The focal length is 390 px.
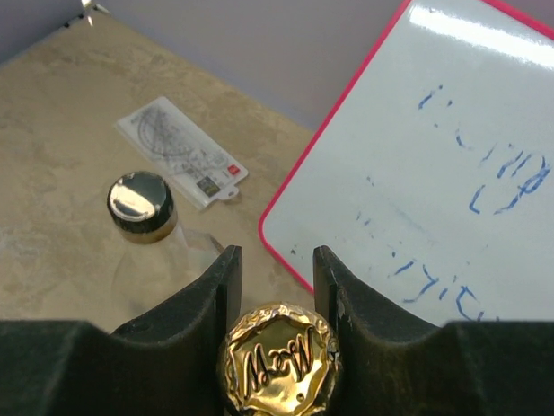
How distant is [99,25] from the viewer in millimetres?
610

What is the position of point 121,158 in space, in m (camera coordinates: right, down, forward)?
(-0.193, -0.061, 0.488)

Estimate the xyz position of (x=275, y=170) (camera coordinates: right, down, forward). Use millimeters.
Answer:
(-2, -48, 502)

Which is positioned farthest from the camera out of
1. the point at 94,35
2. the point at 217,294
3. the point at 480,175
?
the point at 94,35

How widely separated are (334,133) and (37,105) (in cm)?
40.5

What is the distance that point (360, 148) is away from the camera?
0.36 meters

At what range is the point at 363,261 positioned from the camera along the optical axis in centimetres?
36.9

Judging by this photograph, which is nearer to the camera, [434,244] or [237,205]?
[434,244]

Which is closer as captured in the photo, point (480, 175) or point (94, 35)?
point (480, 175)

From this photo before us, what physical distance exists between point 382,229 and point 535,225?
120 mm

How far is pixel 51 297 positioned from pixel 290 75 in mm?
371

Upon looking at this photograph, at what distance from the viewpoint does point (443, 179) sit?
32.5cm

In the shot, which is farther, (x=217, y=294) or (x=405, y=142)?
(x=405, y=142)

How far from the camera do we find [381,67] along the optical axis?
0.34 metres

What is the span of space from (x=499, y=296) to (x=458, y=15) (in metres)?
0.23

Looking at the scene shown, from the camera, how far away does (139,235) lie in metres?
0.18

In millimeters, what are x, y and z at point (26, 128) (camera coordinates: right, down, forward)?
(-319, -100, 498)

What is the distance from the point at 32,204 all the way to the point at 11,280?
9.1 cm

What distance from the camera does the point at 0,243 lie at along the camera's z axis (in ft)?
1.38

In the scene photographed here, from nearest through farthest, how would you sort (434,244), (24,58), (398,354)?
(398,354)
(434,244)
(24,58)

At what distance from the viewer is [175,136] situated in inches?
20.16

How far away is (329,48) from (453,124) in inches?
7.15

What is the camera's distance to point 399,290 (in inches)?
13.92
